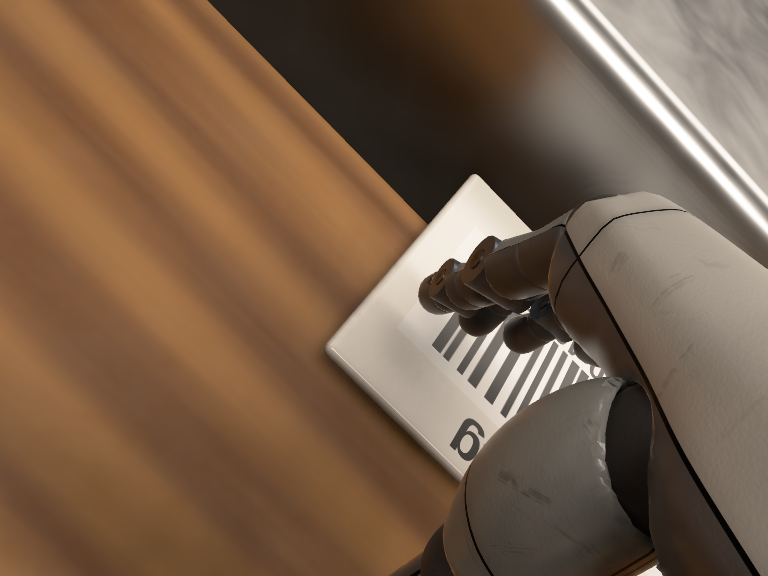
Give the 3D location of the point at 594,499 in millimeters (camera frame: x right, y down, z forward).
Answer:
(30, 30, 92)

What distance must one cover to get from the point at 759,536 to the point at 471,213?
0.850 feet

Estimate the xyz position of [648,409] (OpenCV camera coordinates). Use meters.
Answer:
(0.038, 0.017, 0.092)

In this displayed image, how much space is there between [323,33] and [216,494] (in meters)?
0.287

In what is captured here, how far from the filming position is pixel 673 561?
79 millimetres

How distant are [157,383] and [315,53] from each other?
0.263 metres

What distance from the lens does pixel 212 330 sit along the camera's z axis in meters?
0.233

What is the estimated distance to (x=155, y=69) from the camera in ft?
0.873

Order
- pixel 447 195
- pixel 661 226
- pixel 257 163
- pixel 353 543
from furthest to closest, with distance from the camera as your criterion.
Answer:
pixel 447 195, pixel 257 163, pixel 353 543, pixel 661 226

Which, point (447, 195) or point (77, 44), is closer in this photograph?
point (77, 44)

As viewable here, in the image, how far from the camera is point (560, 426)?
0.319 feet

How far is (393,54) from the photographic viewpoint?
1.240 feet

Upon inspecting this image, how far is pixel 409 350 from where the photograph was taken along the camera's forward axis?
26.7 centimetres

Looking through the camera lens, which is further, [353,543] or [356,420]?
[356,420]

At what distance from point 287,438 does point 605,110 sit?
231mm

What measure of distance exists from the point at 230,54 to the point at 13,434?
0.598ft

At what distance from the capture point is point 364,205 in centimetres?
29.4

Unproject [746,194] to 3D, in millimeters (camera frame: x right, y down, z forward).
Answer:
(185, -48, 333)

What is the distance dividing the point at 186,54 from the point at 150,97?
3.1 centimetres

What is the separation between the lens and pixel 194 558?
0.200 metres

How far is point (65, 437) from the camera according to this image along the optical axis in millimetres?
195

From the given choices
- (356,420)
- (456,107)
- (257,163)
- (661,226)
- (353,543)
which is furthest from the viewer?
(456,107)

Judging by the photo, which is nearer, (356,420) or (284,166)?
(356,420)
